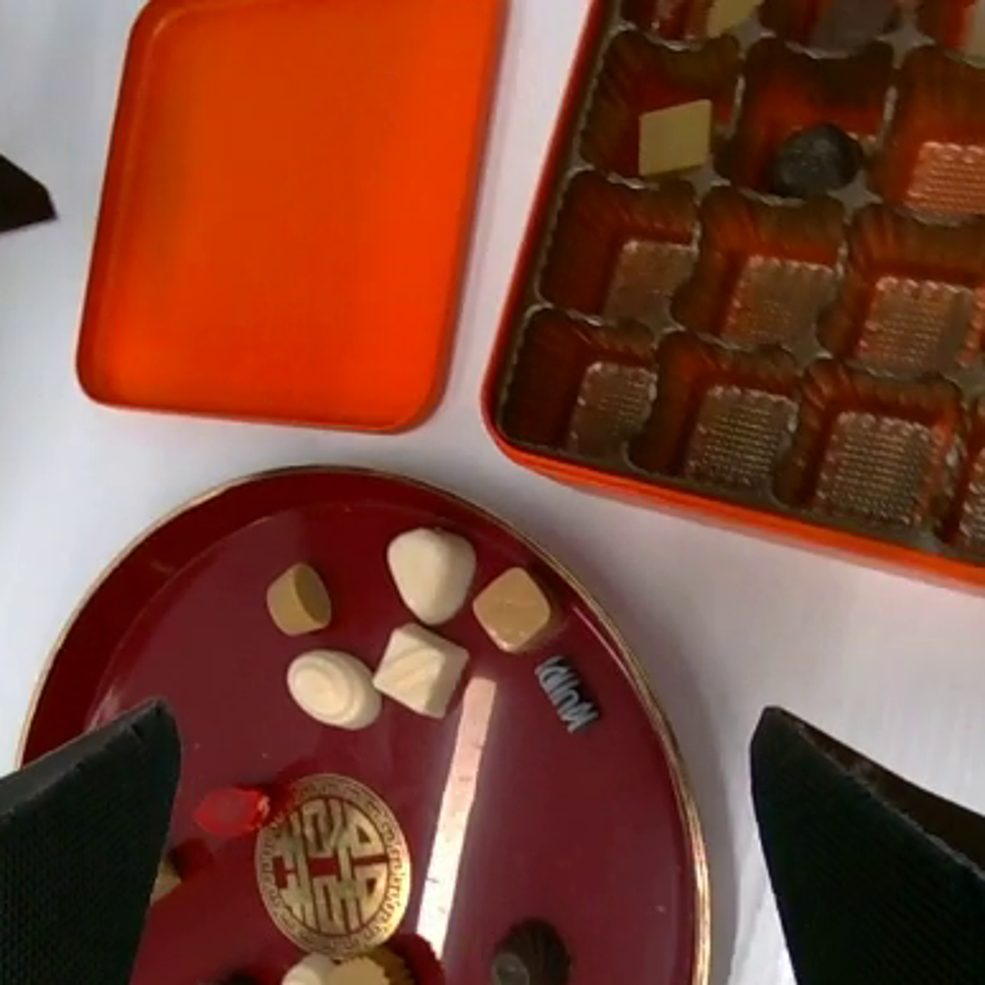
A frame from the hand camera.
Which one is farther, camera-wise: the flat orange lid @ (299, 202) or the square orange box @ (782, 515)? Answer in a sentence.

When the flat orange lid @ (299, 202) and the square orange box @ (782, 515) are compared by camera distance, the farther is the flat orange lid.

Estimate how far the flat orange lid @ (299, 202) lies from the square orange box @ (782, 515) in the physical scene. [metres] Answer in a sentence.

The 3D distance between the square orange box @ (782, 515) and the flat orange lid @ (299, 202) comes to 0.255 metres.

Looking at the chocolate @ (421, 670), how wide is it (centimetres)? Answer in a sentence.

The width of the chocolate @ (421, 670) is 2.8 centimetres.

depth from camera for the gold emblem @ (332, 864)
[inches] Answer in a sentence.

In this image, the depth of the gold emblem @ (332, 864) is roughly 15.0 inches.

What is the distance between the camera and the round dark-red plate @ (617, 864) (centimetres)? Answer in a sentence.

The z-distance from the camera to the round dark-red plate @ (617, 864) is 33.3 centimetres.

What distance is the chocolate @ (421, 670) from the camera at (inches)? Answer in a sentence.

From the viewpoint of this photo, the chocolate @ (421, 670) is 13.8 inches away.

